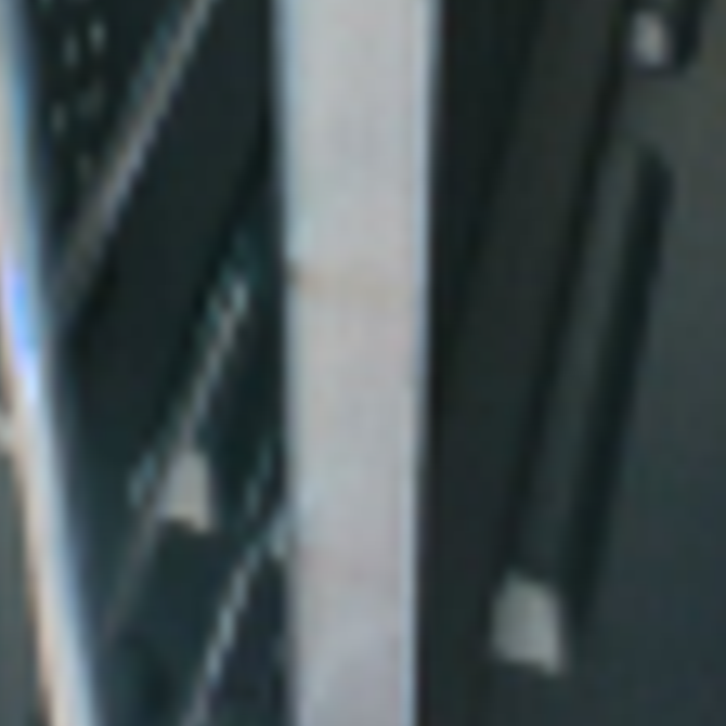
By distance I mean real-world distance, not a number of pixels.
> Next, the distance between the point at 654,123 and the point at 550,667. A rough figure will do. Don't use digits.
eight centimetres
> Which of these two is further from the camera: the point at 719,317, the point at 550,667?
the point at 719,317
> distance camera the point at 615,162
A rough figure will do. Don't use digits.
twenty-four centimetres
> What is the Euclidean distance between the point at 615,162 and the point at 693,460? A rough figure will do. Don't use digits.
four centimetres
> Range to the point at 589,213? A rough figure will do. Don't use digits.
twenty-four centimetres
> What depth does the camera see the point at 693,460 at? A rough figure will do. Don't use digits.
twenty-two centimetres
> I want to know how far the point at 719,317 is from the point at 589,213. A rough figure will do. Don't use digits.
two centimetres
